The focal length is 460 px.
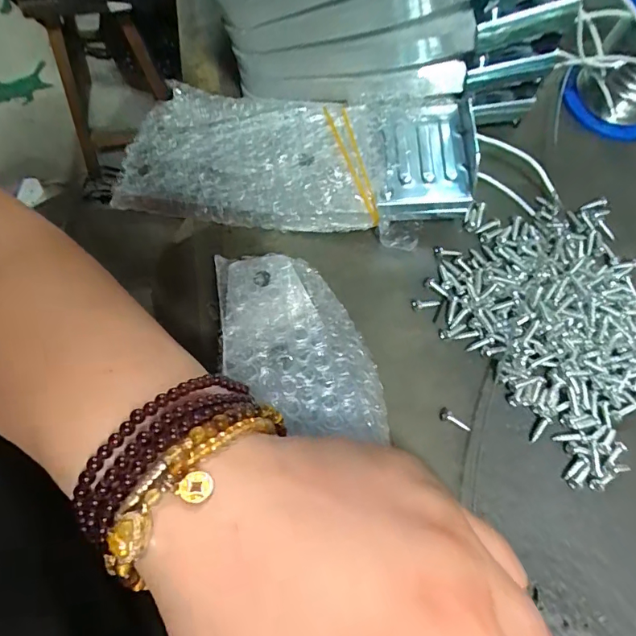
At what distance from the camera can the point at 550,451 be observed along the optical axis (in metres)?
0.21

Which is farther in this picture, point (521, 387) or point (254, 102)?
point (254, 102)

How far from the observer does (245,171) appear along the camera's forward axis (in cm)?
22.7

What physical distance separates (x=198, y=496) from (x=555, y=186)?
241 millimetres

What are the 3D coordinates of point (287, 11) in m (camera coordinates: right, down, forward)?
(-0.014, -0.146, 0.217)

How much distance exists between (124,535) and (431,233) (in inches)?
7.62

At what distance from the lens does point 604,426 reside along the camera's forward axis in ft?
0.69

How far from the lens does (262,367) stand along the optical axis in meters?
0.19

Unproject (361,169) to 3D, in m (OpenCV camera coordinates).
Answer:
(0.021, -0.074, 0.228)

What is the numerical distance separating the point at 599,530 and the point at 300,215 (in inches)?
7.58

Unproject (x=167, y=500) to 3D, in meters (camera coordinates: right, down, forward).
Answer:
(-0.038, 0.046, 0.116)

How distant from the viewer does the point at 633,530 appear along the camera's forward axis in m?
0.20

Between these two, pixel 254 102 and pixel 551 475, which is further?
pixel 254 102

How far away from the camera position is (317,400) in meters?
0.19

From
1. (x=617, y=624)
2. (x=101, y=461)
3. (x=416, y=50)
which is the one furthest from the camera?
(x=416, y=50)

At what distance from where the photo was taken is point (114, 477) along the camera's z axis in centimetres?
12.2

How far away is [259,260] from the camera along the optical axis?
0.21m

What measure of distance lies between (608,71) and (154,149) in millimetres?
258

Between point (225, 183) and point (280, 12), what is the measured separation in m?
0.09

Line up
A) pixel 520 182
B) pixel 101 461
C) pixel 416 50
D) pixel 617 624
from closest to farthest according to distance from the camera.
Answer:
1. pixel 101 461
2. pixel 617 624
3. pixel 416 50
4. pixel 520 182

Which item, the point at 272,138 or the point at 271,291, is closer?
the point at 271,291

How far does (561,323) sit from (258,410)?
0.516 ft

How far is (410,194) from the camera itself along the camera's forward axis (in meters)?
0.22
